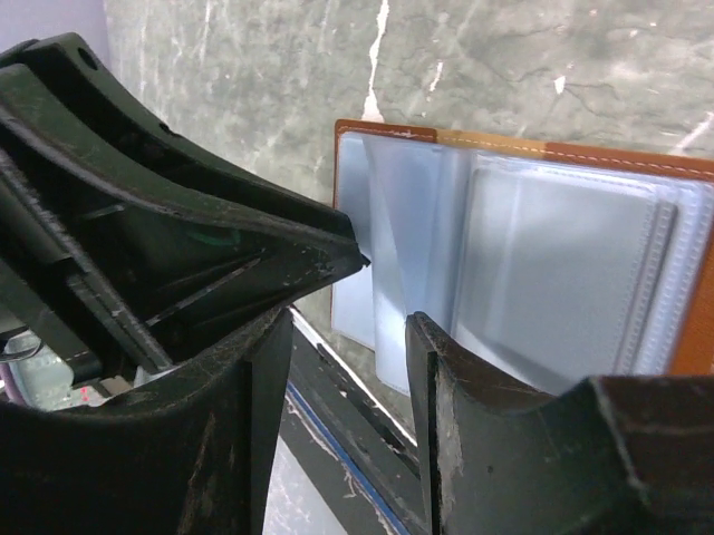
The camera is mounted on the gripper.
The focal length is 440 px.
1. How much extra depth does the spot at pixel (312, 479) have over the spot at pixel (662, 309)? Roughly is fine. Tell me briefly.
by 0.19 metres
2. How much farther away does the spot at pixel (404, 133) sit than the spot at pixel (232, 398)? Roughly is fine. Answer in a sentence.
I'd say 0.09 metres.
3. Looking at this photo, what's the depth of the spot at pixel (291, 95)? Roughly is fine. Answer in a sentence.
It's roughly 0.24 metres from the lens.
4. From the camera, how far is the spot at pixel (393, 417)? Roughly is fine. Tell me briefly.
0.22 metres.
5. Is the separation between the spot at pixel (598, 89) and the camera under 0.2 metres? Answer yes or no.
Yes
